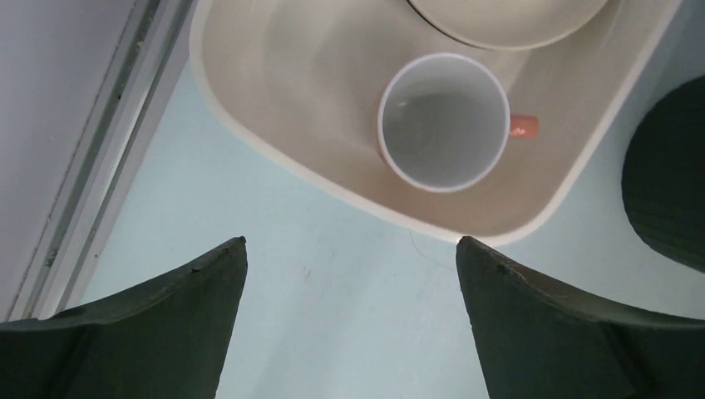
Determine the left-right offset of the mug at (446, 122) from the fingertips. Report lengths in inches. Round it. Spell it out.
Right three inches
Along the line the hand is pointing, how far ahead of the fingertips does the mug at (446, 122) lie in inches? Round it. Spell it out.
Six inches
